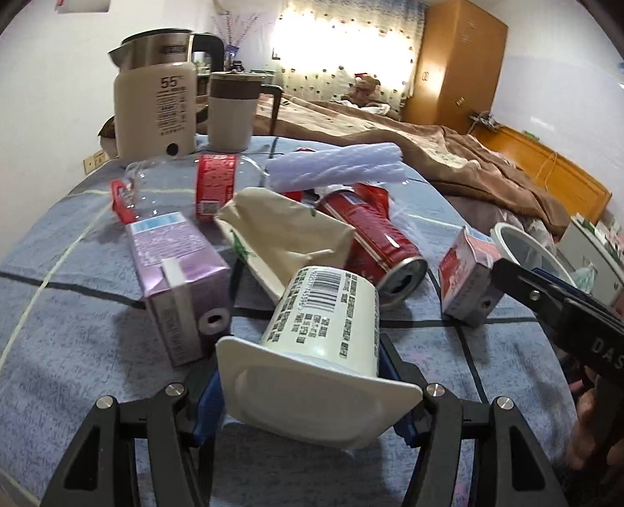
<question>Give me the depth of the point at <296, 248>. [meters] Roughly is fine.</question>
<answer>0.16 m</answer>
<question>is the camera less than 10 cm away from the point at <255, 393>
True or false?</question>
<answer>True</answer>
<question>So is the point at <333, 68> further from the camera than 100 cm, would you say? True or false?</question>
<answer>True</answer>
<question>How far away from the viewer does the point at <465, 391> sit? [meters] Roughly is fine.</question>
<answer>0.12 m</answer>
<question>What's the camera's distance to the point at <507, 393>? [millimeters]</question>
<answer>120 mm</answer>
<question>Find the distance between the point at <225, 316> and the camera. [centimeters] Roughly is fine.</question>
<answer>11 cm</answer>
